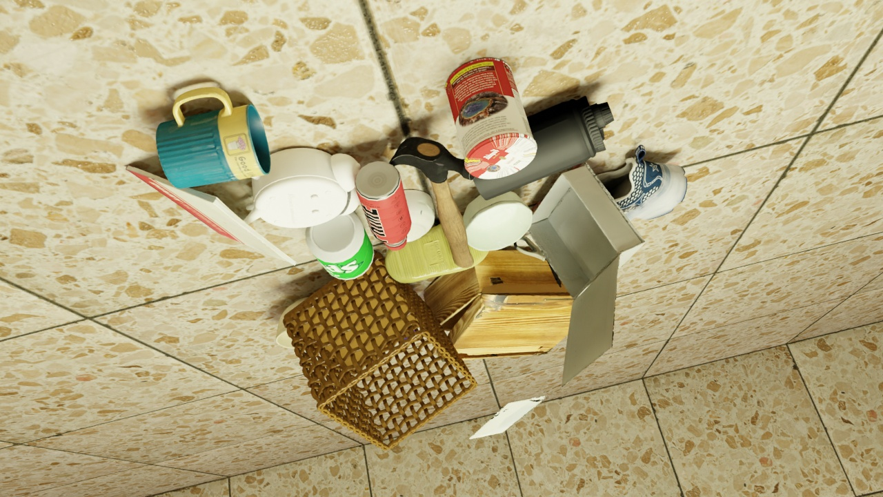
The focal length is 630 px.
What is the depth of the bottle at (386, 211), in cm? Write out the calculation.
Opposite edges: (372, 162), (397, 249)
Real size across the line of sight ≈ 12.9 cm
Size in pixels = √((397 − 372)² + (249 − 162)²) = 91 px
Distance from the camera = focal length × real size ÷ size in pixels = 630 × 12.9 ÷ 91 = 89.3 cm
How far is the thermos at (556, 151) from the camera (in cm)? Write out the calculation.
Opposite edges: (475, 178), (612, 121)
Real size across the line of sight ≈ 20.5 cm
Size in pixels = √((612 − 475)² + (178 − 121)²) = 148 px
Distance from the camera = focal length × real size ÷ size in pixels = 630 × 20.5 ÷ 148 = 87.3 cm
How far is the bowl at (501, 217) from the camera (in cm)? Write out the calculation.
Opposite edges: (462, 217), (532, 217)
Real size across the line of sight ≈ 11.5 cm
Size in pixels = 532 − 462 = 70 px
Distance from the camera = focal length × real size ÷ size in pixels = 630 × 11.5 ÷ 70 = 103.5 cm
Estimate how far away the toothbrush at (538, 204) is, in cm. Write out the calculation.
Opposite edges: (580, 163), (532, 212)
Real size across the line of sight ≈ 11.5 cm
Size in pixels = √((580 − 532)² + (212 − 163)²) = 69 px
Distance from the camera = focal length × real size ÷ size in pixels = 630 × 11.5 ÷ 69 = 105.0 cm
